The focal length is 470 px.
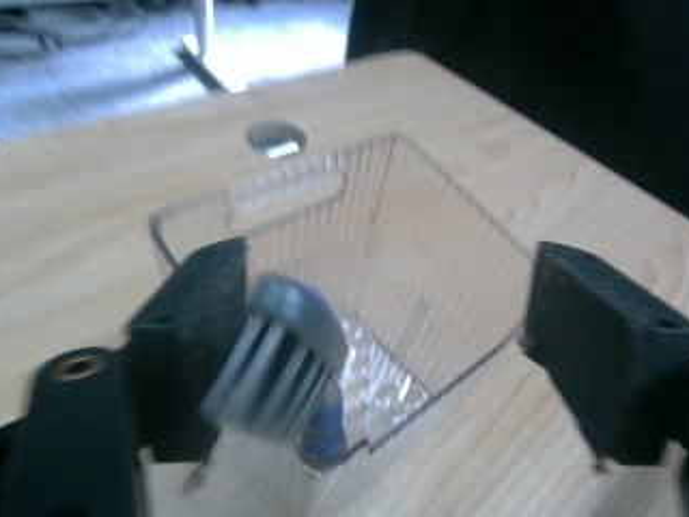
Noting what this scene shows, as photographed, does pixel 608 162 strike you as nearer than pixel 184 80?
Yes

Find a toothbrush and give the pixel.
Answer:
(283, 360)

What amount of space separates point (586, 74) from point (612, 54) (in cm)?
6.9

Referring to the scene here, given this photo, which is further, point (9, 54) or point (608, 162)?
point (9, 54)

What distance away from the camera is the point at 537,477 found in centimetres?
22.4

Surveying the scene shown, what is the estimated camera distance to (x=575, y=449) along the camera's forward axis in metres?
0.24

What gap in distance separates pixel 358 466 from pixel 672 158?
3.982 feet

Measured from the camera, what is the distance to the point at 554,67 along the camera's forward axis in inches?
47.02

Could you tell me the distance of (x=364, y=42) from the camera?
53.37 inches

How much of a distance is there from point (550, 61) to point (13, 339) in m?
1.31

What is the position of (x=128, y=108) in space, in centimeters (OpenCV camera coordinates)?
(-64.7, -44.7, 139.4)

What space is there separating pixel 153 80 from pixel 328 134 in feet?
4.48

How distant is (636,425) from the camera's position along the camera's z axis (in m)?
0.07

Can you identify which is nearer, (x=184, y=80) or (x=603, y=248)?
(x=603, y=248)

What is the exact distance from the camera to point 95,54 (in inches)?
62.22

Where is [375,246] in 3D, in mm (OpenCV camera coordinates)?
(15, -6, 232)

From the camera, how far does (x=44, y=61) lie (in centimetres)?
150.1

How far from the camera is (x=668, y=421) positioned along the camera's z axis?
7.2 centimetres
